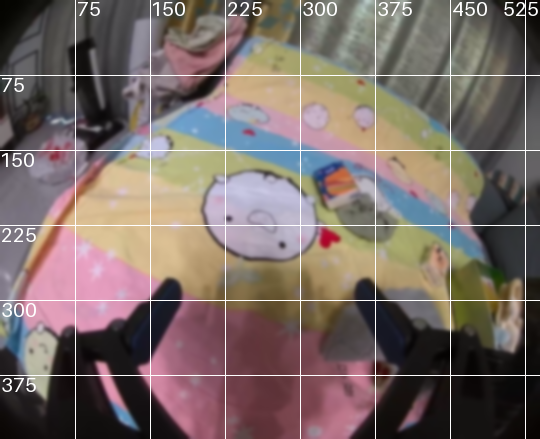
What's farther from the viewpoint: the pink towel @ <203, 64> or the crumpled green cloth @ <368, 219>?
pink towel

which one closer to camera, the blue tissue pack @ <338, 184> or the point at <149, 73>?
blue tissue pack @ <338, 184>

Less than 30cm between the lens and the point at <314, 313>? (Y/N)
Y

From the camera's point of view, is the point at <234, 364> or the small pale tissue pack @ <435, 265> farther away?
small pale tissue pack @ <435, 265>

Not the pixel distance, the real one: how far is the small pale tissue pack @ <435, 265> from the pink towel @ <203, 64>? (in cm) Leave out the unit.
67.4

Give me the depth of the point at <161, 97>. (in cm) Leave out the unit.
41.1

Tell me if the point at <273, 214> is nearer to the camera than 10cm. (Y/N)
N

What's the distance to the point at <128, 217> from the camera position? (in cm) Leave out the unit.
18.4

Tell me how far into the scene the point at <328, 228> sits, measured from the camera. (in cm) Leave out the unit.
27.0

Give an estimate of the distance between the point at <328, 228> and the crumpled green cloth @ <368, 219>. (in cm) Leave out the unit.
6.4

